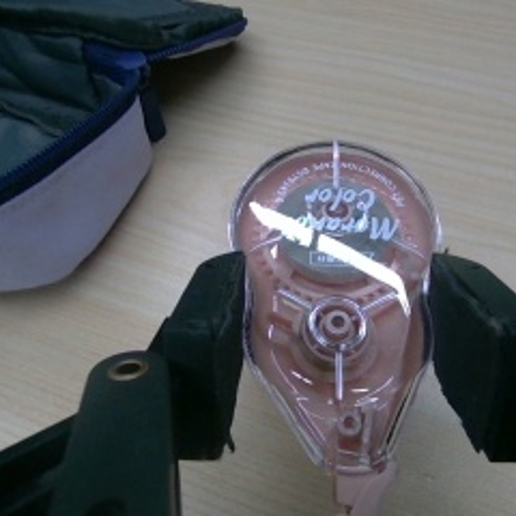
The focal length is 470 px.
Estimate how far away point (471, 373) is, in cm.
7.5
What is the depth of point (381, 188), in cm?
9.7
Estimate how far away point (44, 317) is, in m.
0.168
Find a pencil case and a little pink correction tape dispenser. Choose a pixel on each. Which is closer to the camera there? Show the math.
Pencil case: pixel (1, 112), depth ~ 22.4 cm
Little pink correction tape dispenser: pixel (332, 218), depth ~ 9.3 cm
Depths: 9.3 < 22.4
Answer: little pink correction tape dispenser
